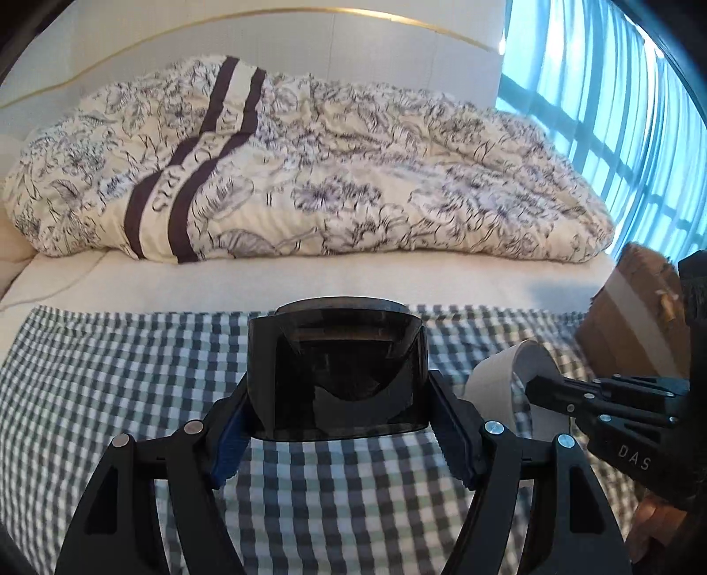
Can you measure the dark glossy black case at column 335, row 375 to pixel column 197, row 109? Reply in plain English.
About 0.644 m.
Find the depth of pixel column 266, row 516. Reply in plain English.
Pixel column 266, row 516 sits about 0.130 m away.
What distance is pixel column 278, row 187 from the camera at? Reply in plain English.
It's 0.343 m away.
Give the depth of the dark glossy black case at column 335, row 375 relative to the camera. Reply in plain English.
0.086 m, roughly.
Camera distance of pixel column 549, row 444? Reply in plain English.
0.061 m.
Which is the more faraway one, pixel column 384, row 464 or pixel column 554, row 243? Reply in plain English.
Pixel column 554, row 243 is the more distant one.
From the camera, how far is pixel column 197, row 109? Reply in plain English.
The depth is 0.422 m.
